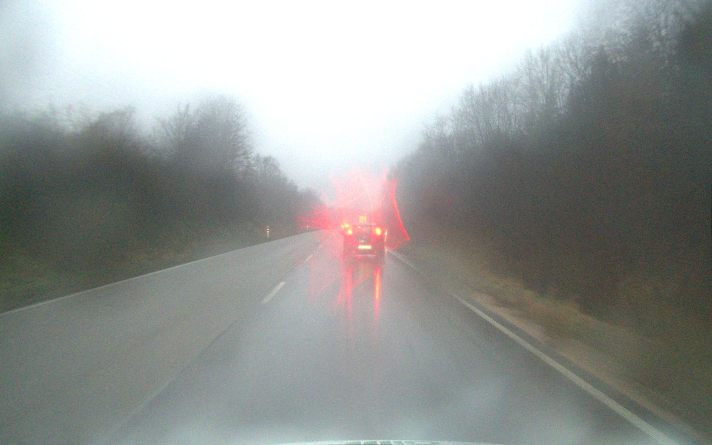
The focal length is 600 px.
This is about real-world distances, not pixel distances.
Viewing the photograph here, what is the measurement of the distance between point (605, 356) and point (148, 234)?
24102mm

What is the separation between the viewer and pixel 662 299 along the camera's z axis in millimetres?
15309

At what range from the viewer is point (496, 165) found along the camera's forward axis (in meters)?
30.0

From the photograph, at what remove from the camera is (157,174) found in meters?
31.7

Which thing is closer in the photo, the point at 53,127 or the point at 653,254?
the point at 653,254

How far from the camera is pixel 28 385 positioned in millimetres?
5563

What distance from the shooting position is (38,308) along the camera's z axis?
1035 centimetres

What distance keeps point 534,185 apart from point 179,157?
2292 cm

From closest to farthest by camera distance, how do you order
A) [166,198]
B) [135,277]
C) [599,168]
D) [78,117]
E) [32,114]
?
1. [135,277]
2. [599,168]
3. [32,114]
4. [78,117]
5. [166,198]

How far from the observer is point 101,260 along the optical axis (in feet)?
66.2

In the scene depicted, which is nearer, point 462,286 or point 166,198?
point 462,286

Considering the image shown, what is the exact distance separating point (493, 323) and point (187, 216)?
33.5 m

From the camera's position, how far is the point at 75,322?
8.81 metres

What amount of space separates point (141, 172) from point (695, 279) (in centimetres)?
2263

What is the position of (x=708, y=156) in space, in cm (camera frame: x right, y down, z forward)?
(1289, -222, 2230)

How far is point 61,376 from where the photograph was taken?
584 centimetres

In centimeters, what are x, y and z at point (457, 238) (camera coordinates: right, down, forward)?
(539, 104, 3368)

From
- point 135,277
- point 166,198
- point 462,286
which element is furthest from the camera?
point 166,198

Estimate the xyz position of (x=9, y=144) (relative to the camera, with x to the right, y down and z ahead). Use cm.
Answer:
(-1161, -234, 1975)

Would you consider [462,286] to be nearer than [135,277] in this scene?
Yes

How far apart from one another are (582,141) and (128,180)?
19.9 metres

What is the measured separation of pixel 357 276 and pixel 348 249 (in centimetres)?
107

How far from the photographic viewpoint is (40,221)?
20.4 m
